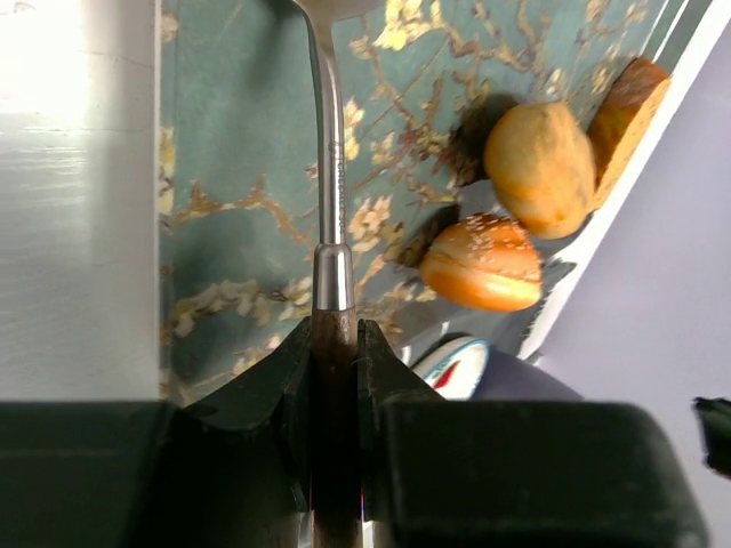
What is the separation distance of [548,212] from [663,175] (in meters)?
0.641

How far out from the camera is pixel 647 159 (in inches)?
24.81

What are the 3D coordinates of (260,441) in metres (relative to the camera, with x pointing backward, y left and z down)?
(-0.058, 0.013, 0.021)

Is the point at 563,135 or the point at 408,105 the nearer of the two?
the point at 408,105

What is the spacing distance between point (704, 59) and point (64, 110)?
0.738 meters

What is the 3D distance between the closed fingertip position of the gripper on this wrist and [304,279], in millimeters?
28

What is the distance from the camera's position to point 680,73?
0.500 metres

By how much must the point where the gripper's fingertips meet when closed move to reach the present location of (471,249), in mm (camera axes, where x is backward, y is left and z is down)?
(-44, -55, -29)

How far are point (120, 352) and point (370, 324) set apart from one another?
0.072 metres

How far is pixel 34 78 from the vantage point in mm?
79

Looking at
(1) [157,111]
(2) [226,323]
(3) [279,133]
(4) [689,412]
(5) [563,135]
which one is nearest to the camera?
(1) [157,111]

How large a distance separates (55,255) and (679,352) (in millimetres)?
888

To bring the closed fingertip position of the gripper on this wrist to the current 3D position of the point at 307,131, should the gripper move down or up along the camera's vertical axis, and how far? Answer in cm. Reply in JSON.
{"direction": "up", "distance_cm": 5.9}

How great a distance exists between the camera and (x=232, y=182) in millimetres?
120

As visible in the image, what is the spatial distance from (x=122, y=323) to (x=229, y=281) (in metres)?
0.032

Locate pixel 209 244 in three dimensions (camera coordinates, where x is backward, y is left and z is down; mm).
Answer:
(-126, 41, -9)

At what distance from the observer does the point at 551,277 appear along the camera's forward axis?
0.468 metres

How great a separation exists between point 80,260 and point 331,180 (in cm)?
6.2

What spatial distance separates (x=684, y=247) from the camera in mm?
695

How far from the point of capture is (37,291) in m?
0.100

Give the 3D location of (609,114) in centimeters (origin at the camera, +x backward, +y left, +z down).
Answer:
(-31.2, -17.8, -11.5)

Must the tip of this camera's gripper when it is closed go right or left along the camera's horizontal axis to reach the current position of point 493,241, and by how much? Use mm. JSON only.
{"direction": "right", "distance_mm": 65}

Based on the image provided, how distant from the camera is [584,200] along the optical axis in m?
0.213

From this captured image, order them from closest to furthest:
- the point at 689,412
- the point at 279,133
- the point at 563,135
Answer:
the point at 279,133 → the point at 563,135 → the point at 689,412

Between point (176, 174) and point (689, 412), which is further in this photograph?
point (689, 412)

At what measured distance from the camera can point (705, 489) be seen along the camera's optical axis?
727 millimetres

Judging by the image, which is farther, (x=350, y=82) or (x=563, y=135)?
(x=563, y=135)
